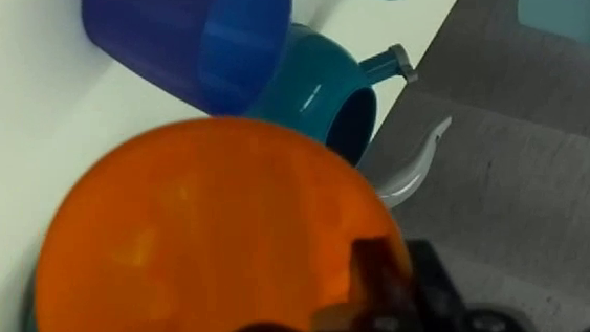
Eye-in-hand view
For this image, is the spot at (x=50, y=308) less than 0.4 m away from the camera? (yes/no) Yes
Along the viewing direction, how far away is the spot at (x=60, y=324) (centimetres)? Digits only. 17.0
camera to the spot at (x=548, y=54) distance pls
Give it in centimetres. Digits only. 115.8
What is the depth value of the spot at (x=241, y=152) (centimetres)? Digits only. 17.9
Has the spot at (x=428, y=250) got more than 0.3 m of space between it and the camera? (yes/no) No
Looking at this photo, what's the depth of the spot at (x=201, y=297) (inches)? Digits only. 6.8
